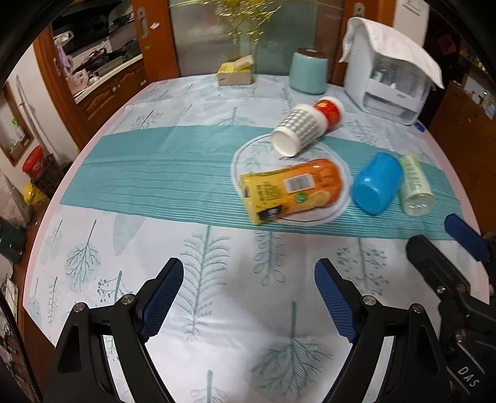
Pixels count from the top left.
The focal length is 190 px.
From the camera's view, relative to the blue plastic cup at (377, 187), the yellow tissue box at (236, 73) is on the left.
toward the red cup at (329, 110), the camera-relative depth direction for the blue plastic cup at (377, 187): farther
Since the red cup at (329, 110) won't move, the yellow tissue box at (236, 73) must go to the right in the image to meet it.
